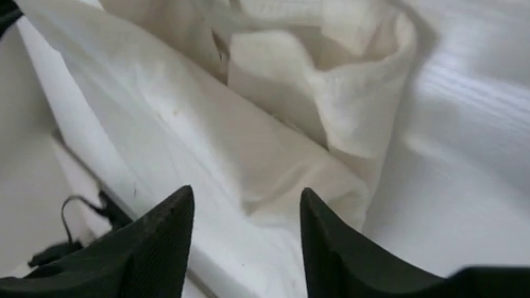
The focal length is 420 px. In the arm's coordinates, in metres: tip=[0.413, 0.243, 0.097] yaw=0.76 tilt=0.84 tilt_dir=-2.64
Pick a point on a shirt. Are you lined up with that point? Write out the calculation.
Shirt: at (263, 125)
Going straight down, the gripper lands at: (349, 127)
Gap right in the image ~ -0.043 m
Gap up in the image ~ -0.017 m
Image right, in the arm's axes = (cos(yaw), sin(yaw)) = (cos(0.76), sin(0.76)) = (0.725, 0.689)
Image up, in the arm's axes = (-sin(yaw), cos(yaw)) = (-0.689, 0.725)
Move = gap right * image right + gap up * image up = -0.043 * (0.725, 0.689) + (-0.017) * (-0.689, 0.725) = (-0.019, -0.042) m
Target = tip + move = (0.413, 0.243) + (-0.019, -0.042) = (0.394, 0.201) m
Distance to move = sqrt((-0.019)**2 + (-0.042)**2) = 0.046 m
Lined up (within 0.02 m)? 0.046 >= 0.02, so no
